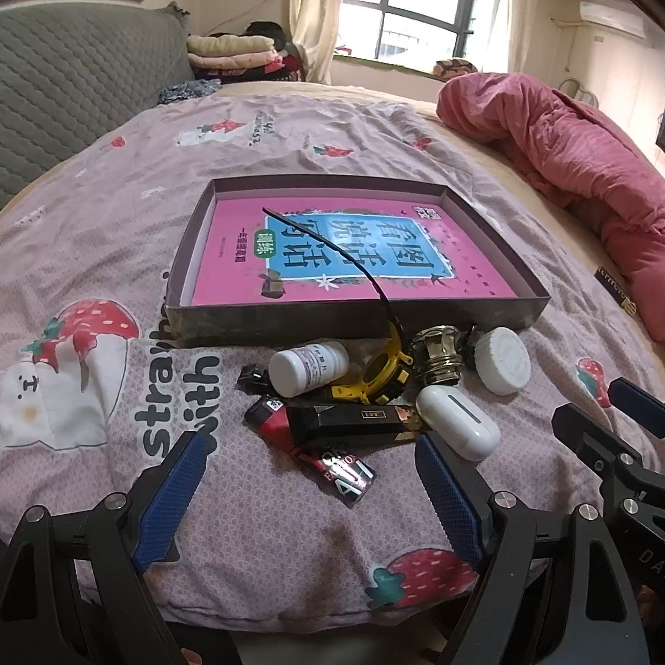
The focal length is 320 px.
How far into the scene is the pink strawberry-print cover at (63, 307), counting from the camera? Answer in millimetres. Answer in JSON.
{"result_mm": 217}

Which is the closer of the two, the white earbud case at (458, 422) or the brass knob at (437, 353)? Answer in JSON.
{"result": "white earbud case"}

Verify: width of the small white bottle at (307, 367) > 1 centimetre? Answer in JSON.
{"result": true}

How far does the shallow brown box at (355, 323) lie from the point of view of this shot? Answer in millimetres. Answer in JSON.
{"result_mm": 207}

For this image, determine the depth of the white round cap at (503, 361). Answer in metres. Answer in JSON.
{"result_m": 0.197}

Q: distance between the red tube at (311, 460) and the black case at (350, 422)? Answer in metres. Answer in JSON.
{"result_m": 0.030}

